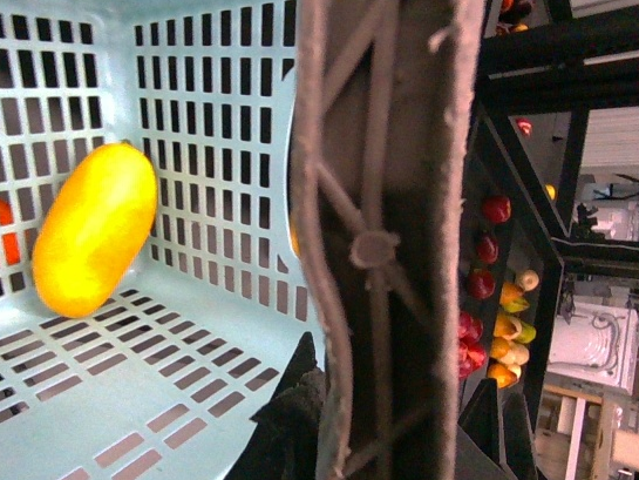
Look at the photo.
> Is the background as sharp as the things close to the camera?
No, it looks a bit blurrier.
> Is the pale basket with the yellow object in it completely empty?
No, it isn't empty.
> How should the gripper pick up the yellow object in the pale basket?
Close on it gently around its narrower width so it isn't squashed or bruised.
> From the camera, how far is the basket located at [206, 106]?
Approximately 29.9 cm
